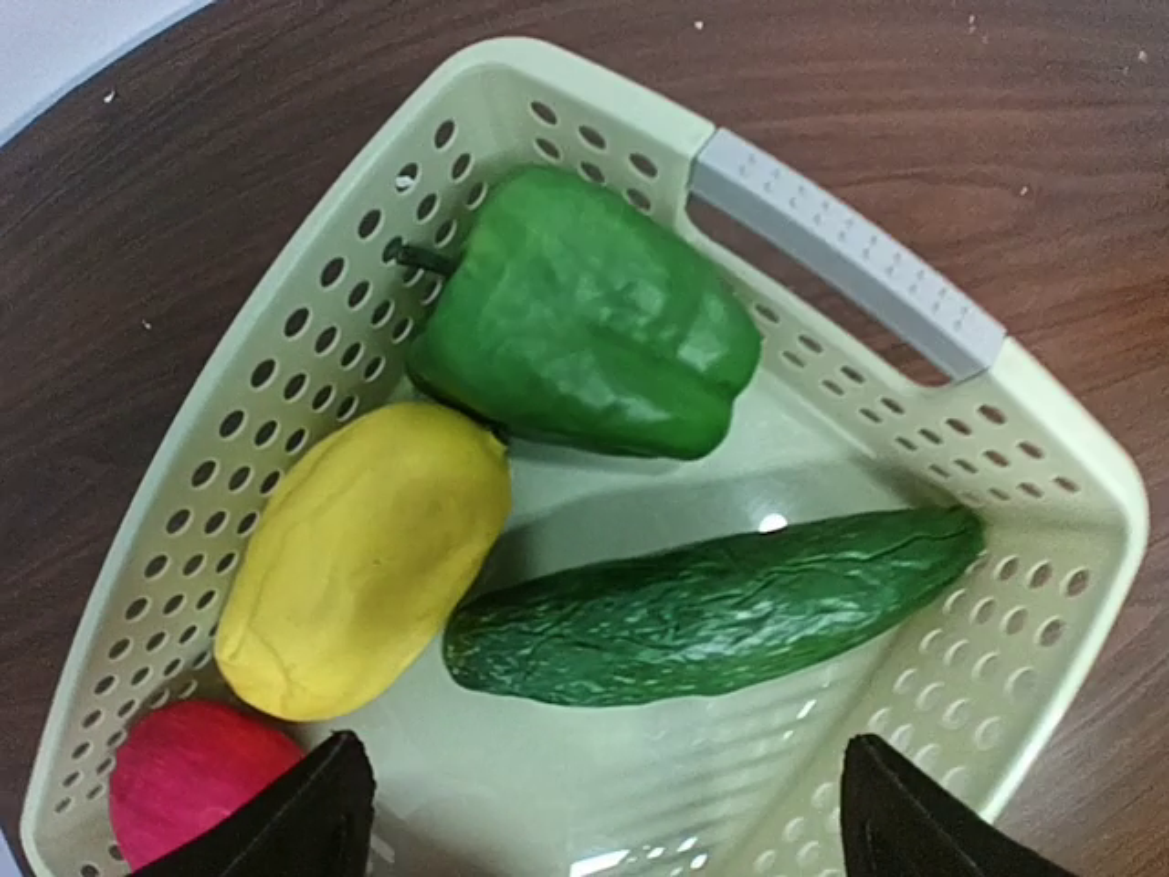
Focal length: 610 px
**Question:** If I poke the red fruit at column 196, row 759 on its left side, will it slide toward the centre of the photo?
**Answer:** Yes.

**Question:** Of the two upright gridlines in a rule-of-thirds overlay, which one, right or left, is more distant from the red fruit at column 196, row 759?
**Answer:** Right.

